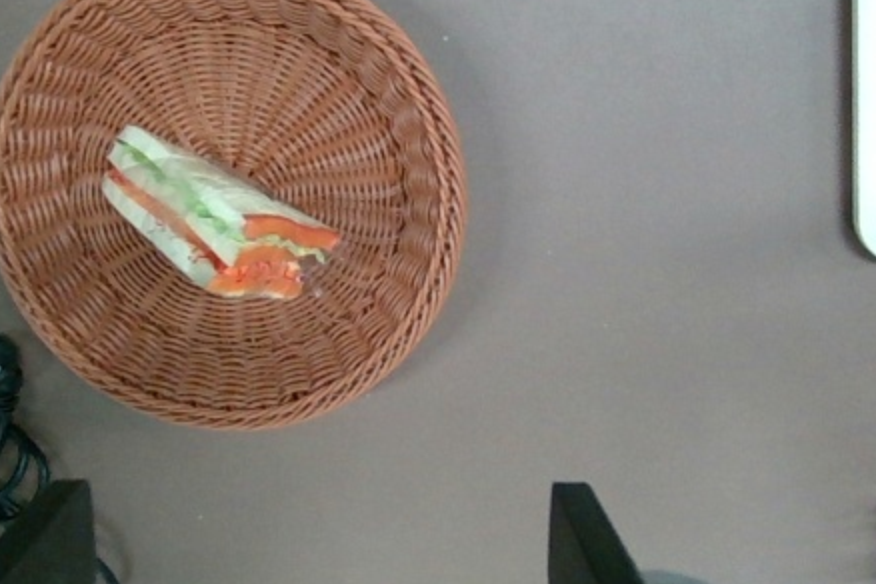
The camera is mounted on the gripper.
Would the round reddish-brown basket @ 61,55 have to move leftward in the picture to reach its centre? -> no
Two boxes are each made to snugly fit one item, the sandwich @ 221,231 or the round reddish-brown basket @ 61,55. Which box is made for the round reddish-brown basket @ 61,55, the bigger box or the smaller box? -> the bigger box
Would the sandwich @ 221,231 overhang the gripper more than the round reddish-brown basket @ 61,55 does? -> no
